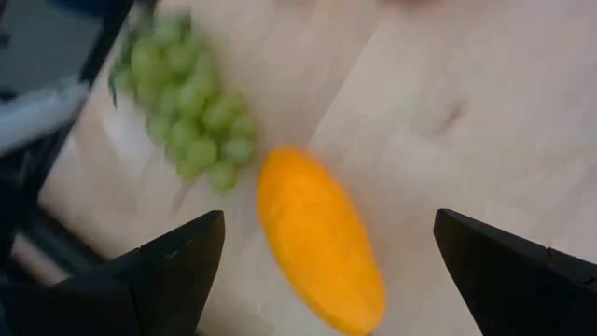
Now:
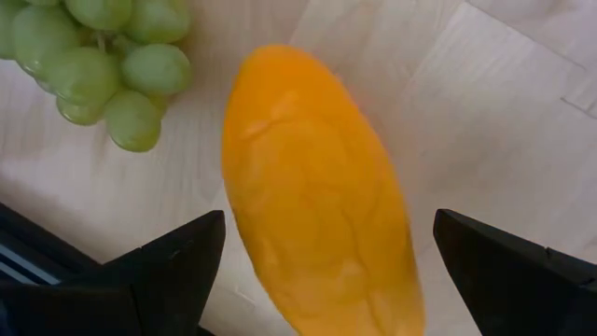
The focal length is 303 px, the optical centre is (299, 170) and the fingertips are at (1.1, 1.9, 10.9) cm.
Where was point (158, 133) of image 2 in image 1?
[232, 185]
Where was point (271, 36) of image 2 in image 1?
[296, 138]
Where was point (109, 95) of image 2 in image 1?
[211, 162]
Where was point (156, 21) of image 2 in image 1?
[240, 127]
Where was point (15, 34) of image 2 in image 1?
[173, 130]
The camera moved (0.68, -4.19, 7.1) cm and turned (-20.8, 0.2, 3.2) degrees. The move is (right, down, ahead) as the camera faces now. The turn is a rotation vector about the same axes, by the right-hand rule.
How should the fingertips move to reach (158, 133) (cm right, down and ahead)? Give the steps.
Same point in image 1: (232, 185)
Lens distortion: small
With the camera's turn undone = (232, 185) rotated by (20.8, -0.2, -3.2) degrees = (225, 76)
Parallax in x = 225 - 158 = 67 px
Pixels from centre = 225 - 299 = -74 px
Depth = (focal length · move right - pixels from centre · move ahead) / parallax = (303 · 0.68 - (-74) · 7.1) / 67 = (206.04 - (-525.4)) / 67 = 731.44 / 67 = 10.9 cm
Right of the camera = (x - centre x) · depth / focal length = (158 - 299) · 10.9 / 303 = -5.1 cm
Down from the camera = (y - centre y) · depth / focal length = (133 - 170) · 10.9 / 303 = -1.3 cm
Offset = (right, down, depth) - fingertips = (-5.1, -1.3, 10.9) - (1.1, 1.9, 10.9) = (-6.2, -3.2, 0.0) cm
Between the fingers? no
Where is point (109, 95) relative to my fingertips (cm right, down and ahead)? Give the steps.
Same point in image 1: (211, 162)
Lens distortion: small
With the camera's turn undone = (211, 162) rotated by (20.8, -0.2, -3.2) degrees = (199, 51)
Parallax in x = 199 - 109 = 90 px
Pixels from centre = 199 - 299 = -100 px
Depth = (focal length · move right - pixels from centre · move ahead) / parallax = (303 · 0.68 - (-100) · 7.1) / 90 = (206.04 - (-710)) / 90 = 916.04 / 90 = 10.2 cm
Right of the camera = (x - centre x) · depth / focal length = (109 - 299) · 10.2 / 303 = -6.4 cm
Down from the camera = (y - centre y) · depth / focal length = (95 - 170) · 10.2 / 303 = -2.5 cm
Offset = (right, down, depth) - fingertips = (-6.4, -2.5, 10.2) - (1.1, 1.9, 10.9) = (-7.5, -4.4, -0.7) cm
Between the fingers? no
